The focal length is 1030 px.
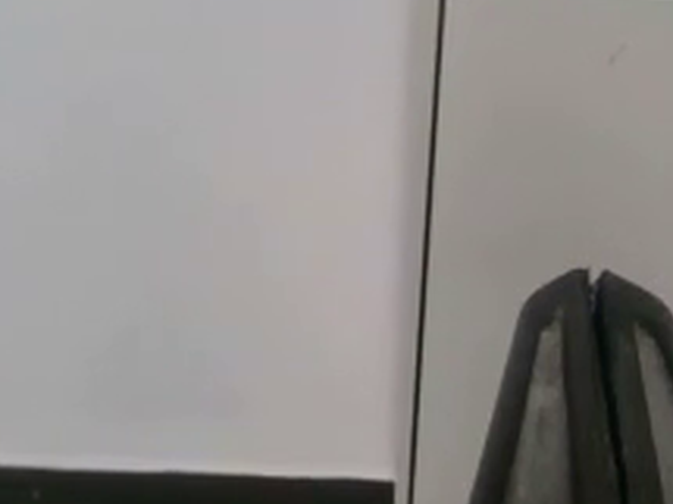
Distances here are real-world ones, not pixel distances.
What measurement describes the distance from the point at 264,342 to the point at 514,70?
59.7cm

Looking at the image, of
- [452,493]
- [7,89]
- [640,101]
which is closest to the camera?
[640,101]

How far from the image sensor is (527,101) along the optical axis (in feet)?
1.732

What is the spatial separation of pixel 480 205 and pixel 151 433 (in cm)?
69.2

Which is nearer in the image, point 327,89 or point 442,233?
point 442,233

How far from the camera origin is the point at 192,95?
899 mm

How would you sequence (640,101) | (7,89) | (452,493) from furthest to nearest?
(7,89) → (452,493) → (640,101)

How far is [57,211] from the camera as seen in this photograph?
0.982 meters

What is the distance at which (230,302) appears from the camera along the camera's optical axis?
1034 mm

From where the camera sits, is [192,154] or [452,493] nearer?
[452,493]

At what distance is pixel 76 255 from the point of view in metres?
1.014

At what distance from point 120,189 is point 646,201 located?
535 mm

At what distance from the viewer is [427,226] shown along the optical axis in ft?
1.862

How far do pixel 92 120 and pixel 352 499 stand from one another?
1.722 feet

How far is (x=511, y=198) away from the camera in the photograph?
0.565m

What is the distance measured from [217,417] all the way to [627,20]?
74.9 cm

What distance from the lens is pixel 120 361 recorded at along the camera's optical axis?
1095 millimetres

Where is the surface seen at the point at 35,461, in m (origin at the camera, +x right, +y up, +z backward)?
(-0.331, -0.237, -1.202)

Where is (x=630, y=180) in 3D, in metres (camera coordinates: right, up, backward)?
(0.163, 0.041, -0.557)

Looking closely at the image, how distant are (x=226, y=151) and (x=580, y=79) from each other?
461mm

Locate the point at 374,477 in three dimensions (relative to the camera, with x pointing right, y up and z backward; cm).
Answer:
(4.4, -25.8, -117.0)

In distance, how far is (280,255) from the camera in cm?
99.3

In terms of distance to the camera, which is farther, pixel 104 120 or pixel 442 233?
pixel 104 120
